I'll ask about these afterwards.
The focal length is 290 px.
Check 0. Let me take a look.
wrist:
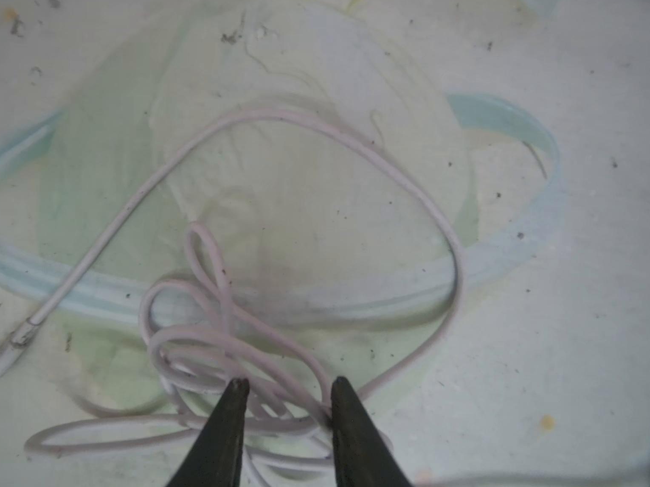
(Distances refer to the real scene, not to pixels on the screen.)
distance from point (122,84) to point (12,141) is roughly 6 cm
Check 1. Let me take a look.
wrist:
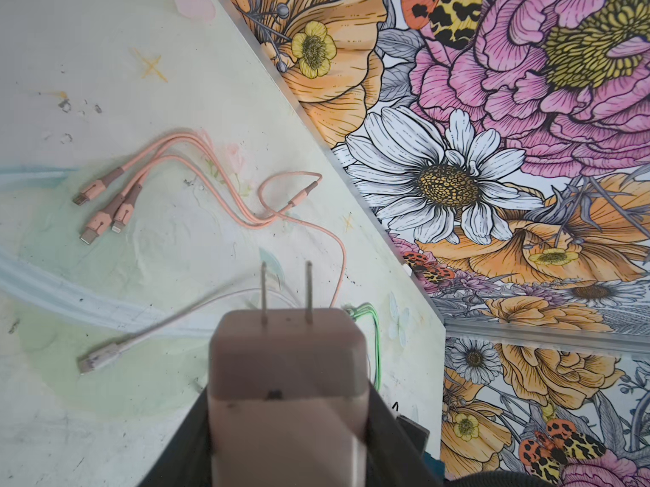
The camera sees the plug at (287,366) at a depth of 7 cm.
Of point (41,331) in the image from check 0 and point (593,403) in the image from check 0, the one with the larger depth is point (593,403) in the image from check 0.
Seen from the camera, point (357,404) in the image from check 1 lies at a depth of 7 cm.
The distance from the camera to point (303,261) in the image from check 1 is 37 cm.
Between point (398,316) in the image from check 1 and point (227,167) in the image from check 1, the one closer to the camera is point (227,167) in the image from check 1.
